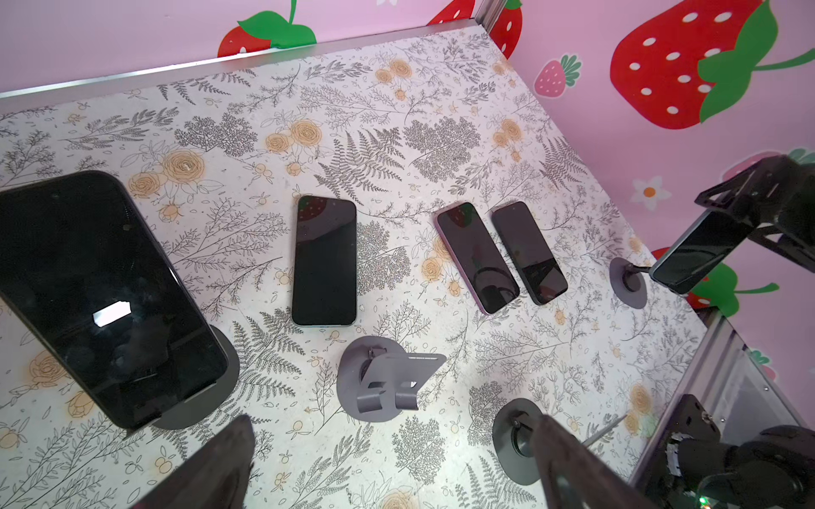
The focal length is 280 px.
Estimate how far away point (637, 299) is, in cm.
46.1
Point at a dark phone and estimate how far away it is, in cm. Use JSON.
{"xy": [519, 232], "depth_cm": 41.9}
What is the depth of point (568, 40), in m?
0.507
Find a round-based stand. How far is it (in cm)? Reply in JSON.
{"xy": [629, 289], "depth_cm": 46.1}
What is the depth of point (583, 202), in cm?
49.4
